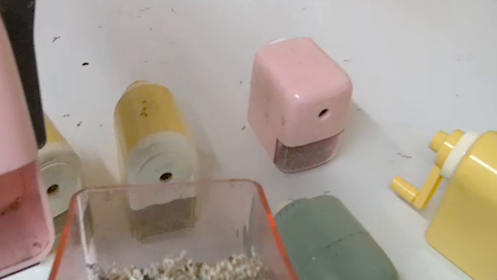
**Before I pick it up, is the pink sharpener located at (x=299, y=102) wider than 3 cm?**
Yes.

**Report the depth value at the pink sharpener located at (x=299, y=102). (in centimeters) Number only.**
36.1

